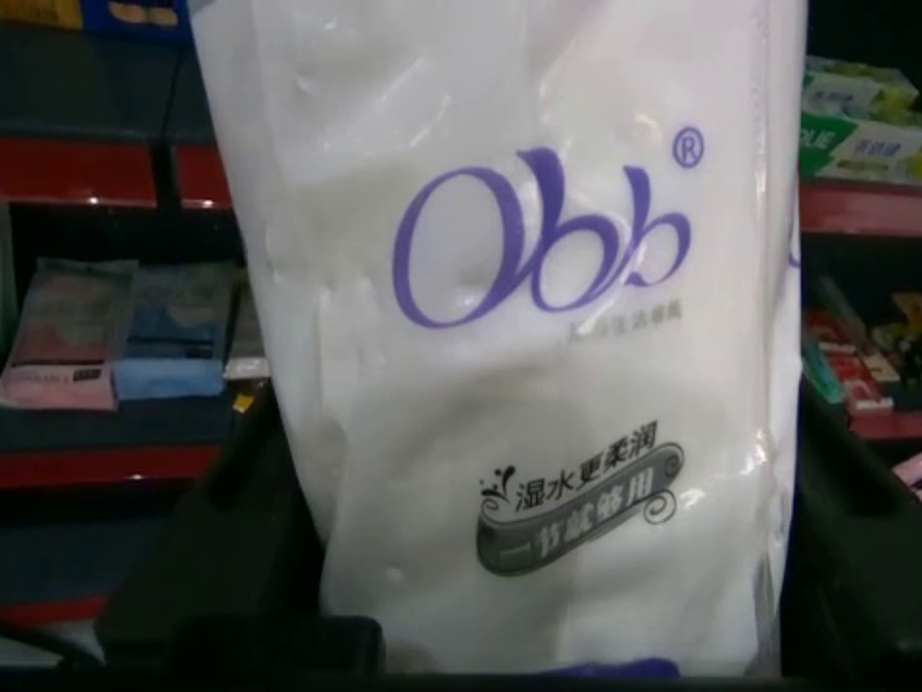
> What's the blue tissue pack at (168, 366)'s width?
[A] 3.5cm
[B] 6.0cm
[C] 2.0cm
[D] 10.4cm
[D] 10.4cm
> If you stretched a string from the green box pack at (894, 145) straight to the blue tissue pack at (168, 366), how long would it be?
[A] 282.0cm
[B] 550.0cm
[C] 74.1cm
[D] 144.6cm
[C] 74.1cm
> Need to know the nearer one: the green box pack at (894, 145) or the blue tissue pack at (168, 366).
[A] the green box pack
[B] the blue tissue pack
[A] the green box pack
